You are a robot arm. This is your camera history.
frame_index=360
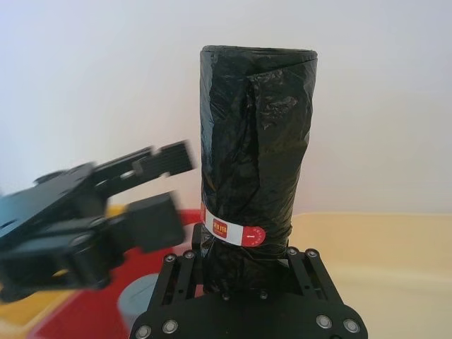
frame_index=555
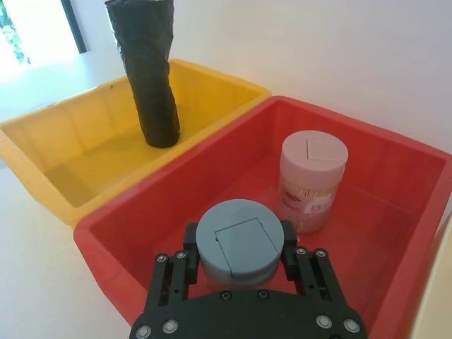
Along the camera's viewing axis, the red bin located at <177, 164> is two hundred twenty-six millimetres out.
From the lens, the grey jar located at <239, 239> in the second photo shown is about one hundred fifty-six millimetres away.
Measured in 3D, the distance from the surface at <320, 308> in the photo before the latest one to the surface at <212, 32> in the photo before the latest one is three hundred eighty-five millimetres.
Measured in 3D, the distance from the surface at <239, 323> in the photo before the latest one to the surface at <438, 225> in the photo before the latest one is three hundred thirteen millimetres.
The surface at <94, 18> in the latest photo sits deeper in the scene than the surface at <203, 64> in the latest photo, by one hundred sixty-four millimetres.
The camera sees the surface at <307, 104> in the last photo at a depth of two hundred ninety-two millimetres.
